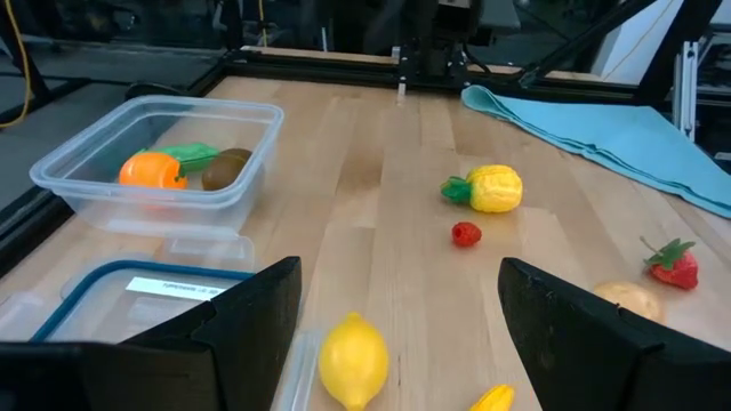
- farther one between the spot at column 602, row 339 and the spot at column 308, row 230: The spot at column 308, row 230
- the spot at column 149, row 246-the spot at column 588, row 193 closer to camera: The spot at column 149, row 246
- the spot at column 114, row 27 depth estimate: 304.8 centimetres
